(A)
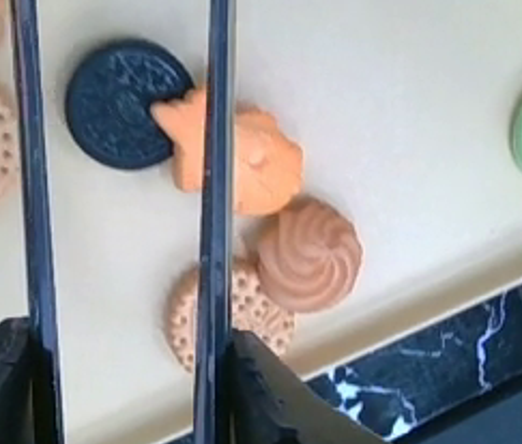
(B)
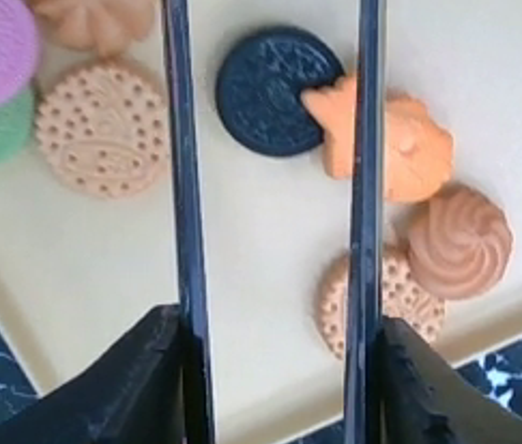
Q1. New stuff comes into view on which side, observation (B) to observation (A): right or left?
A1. Right

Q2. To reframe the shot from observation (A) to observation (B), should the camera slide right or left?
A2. Left

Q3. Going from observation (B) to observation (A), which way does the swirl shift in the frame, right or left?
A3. Left

